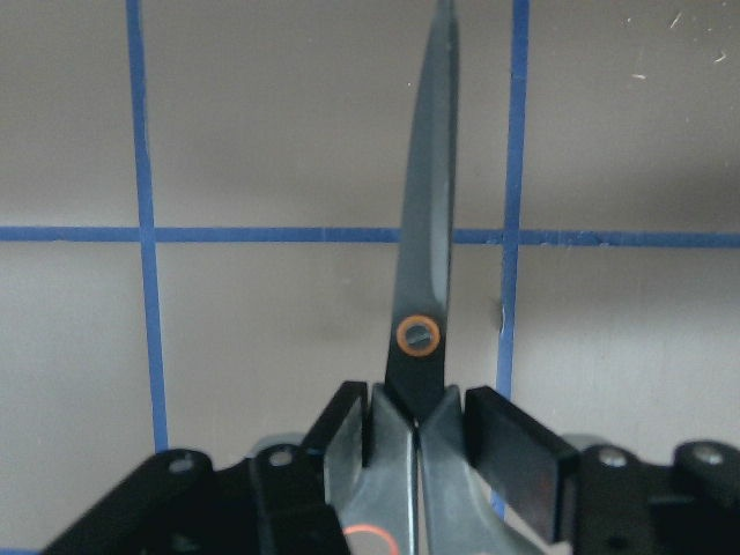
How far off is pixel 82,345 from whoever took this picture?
35.8 cm

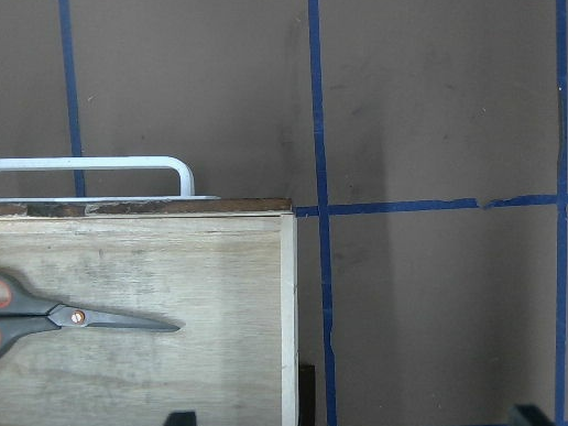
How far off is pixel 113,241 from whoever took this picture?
41.5 cm

